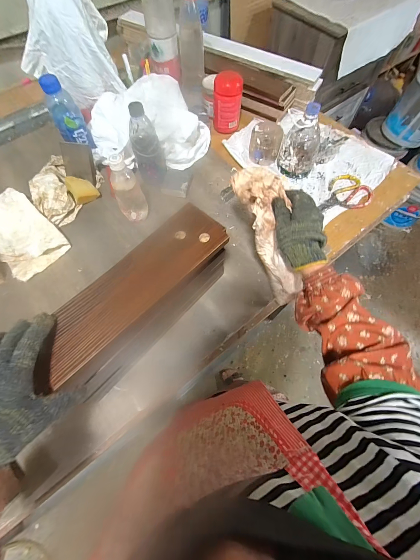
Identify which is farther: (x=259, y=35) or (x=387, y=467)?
(x=259, y=35)

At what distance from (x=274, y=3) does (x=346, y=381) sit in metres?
1.717

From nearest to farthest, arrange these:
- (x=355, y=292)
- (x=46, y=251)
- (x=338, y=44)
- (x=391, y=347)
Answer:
(x=391, y=347)
(x=355, y=292)
(x=46, y=251)
(x=338, y=44)

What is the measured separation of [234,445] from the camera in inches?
9.78

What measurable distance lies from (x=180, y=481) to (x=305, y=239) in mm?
345

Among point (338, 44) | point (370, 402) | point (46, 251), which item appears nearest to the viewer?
point (370, 402)

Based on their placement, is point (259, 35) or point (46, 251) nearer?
point (46, 251)

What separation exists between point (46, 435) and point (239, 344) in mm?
1053

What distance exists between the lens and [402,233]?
6.207 feet

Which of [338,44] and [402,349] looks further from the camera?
[338,44]

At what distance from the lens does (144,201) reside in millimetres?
590

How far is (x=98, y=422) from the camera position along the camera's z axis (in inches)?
17.50

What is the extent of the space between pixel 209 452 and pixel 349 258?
1.816m

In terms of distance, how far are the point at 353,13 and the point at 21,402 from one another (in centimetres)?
189.5

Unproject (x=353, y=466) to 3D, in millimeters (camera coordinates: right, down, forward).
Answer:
(121, 157, 201)

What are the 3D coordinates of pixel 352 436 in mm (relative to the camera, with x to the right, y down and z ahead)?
(131, 144, 220)

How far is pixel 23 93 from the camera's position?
0.850m

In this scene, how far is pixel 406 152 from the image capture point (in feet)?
5.525

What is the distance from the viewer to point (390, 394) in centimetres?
26.0

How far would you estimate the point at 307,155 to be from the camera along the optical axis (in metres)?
0.658

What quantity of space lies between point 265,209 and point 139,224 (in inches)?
14.01

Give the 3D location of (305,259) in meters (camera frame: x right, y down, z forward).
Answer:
(0.153, -0.034, 0.383)

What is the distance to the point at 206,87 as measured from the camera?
2.483 ft
